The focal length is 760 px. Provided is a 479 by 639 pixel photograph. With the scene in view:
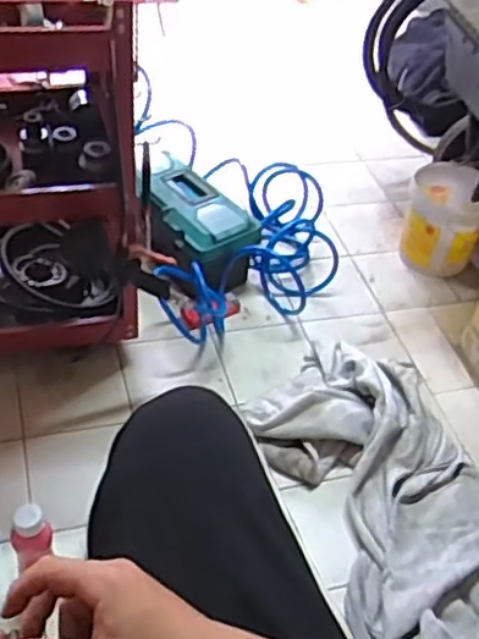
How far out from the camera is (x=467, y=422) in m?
1.561

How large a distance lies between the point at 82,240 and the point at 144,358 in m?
0.275

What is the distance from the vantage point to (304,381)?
1499 millimetres

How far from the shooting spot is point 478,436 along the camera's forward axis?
5.021ft

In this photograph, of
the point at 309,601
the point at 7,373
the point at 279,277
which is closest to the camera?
the point at 309,601

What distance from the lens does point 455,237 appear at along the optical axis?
1782 mm

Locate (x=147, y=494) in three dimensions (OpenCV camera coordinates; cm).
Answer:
(-8.3, 15.8, 68.4)

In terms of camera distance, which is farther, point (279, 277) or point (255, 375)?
point (279, 277)

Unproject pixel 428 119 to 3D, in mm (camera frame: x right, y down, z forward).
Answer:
(581, -615, 2366)

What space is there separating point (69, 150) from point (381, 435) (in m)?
0.760

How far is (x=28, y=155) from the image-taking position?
1351mm

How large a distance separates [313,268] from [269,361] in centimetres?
34.8

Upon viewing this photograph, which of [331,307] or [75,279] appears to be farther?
[331,307]

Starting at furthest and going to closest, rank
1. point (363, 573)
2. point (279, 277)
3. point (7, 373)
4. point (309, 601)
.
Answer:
point (279, 277), point (7, 373), point (363, 573), point (309, 601)

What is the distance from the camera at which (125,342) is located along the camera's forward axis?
1.570 meters

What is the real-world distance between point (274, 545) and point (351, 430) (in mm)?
810

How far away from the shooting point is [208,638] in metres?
0.496

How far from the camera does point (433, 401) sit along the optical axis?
1.597m

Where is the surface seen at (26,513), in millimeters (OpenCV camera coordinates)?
(-299, 273, 1063)

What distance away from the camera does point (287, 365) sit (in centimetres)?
161.8

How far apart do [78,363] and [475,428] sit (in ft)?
2.674

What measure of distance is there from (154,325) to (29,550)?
0.620m
